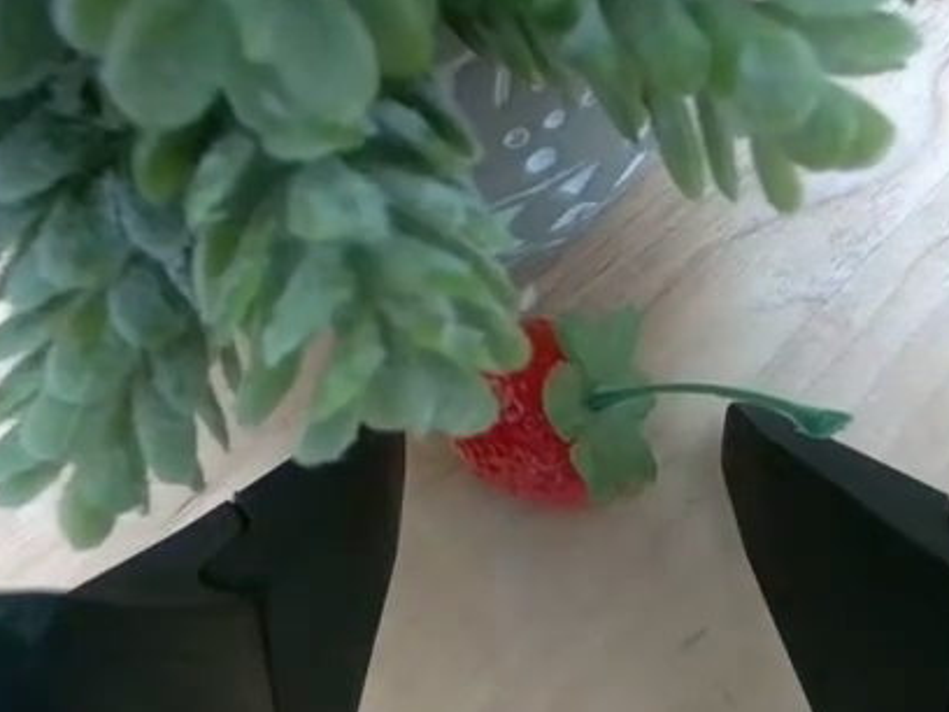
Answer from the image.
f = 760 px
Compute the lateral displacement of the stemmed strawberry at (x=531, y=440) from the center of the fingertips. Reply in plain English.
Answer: Should be 6 millimeters left.
